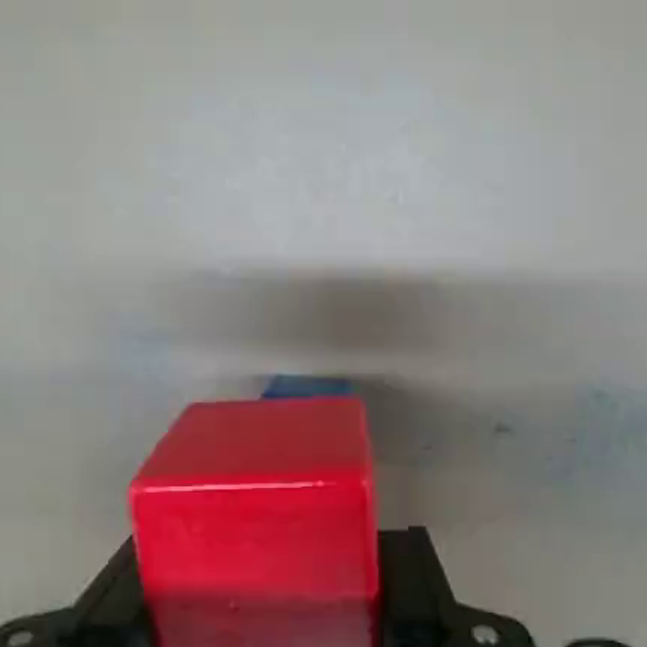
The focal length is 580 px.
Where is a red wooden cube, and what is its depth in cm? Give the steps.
Pixel: (255, 526)
Edges: (136, 552), (378, 530)
Size in the image = sqrt((378 - 136)**2 + (552 - 530)**2) = 243 px
Physical size ~ 4.7 cm
Distance = focal length * physical size / size in the image = 580 * 4.7 / 243 = 11.2 cm
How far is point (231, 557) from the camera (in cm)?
11.1
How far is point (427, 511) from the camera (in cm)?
24.9
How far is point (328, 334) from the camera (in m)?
0.237
